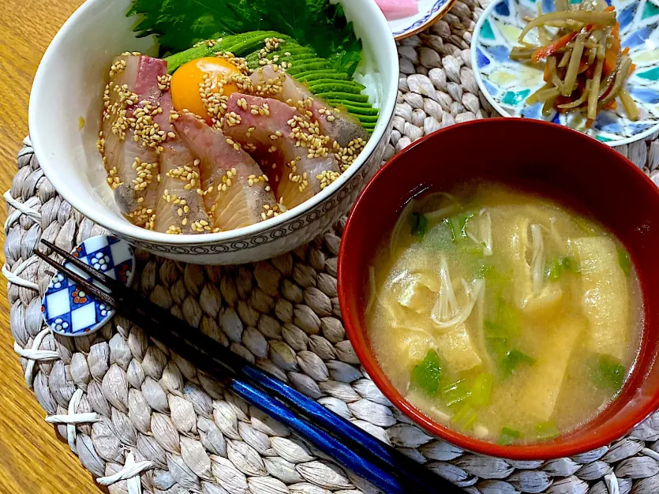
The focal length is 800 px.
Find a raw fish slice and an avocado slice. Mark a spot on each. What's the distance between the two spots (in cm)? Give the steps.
Raw fish slice: pixel (132, 135), depth ≈ 29.4 cm
Avocado slice: pixel (224, 46), depth ≈ 31.7 cm
Offset across the image ≈ 4.7 cm
Depth offset = 31.7 − 29.4 = 2.3 cm
Straight-line distance = √(offset across the image² + depth offset²) = √(4.7² + 2.3²) = 5.2 cm
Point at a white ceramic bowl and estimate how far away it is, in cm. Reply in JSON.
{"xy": [83, 107], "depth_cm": 30.9}
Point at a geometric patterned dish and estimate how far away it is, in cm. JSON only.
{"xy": [637, 35], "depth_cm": 38.5}
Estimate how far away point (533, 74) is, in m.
0.386
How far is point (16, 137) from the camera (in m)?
0.359
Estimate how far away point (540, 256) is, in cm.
28.6
